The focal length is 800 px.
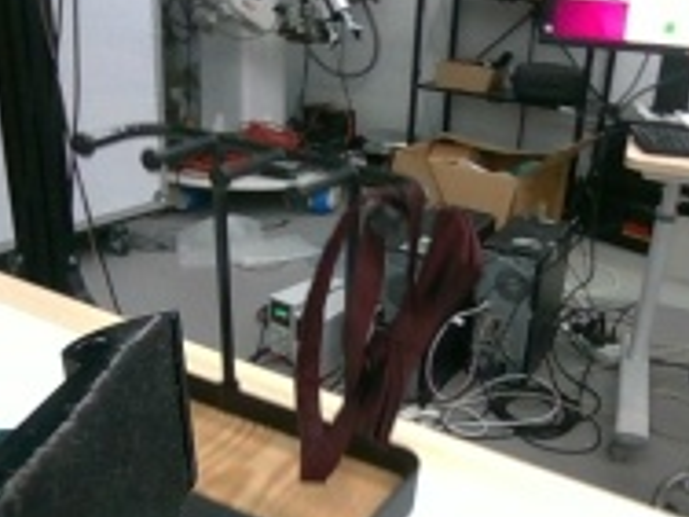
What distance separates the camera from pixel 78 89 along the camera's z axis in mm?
2252

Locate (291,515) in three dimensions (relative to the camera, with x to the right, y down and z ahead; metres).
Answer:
(-0.028, 0.139, 0.425)

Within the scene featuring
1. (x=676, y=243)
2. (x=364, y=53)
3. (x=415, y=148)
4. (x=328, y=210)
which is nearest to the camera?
(x=676, y=243)

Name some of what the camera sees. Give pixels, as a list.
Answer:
- dark red strap [371, 324]

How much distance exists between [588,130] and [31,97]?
228.3cm

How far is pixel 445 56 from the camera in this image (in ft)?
11.356

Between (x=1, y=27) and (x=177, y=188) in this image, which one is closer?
(x=1, y=27)

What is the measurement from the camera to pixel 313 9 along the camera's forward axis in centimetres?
309.6

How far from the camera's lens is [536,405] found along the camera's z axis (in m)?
1.867

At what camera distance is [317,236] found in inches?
113.39

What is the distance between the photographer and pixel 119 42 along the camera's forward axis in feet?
7.632

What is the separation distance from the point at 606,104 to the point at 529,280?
4.365 ft

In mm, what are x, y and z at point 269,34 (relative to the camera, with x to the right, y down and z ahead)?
(-269, -826, 3074)

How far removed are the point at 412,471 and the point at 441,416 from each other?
1408 mm

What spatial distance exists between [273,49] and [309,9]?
0.860 ft

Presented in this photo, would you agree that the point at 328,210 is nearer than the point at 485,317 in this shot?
No

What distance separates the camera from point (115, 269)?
256.0 centimetres

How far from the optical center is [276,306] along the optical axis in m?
1.996
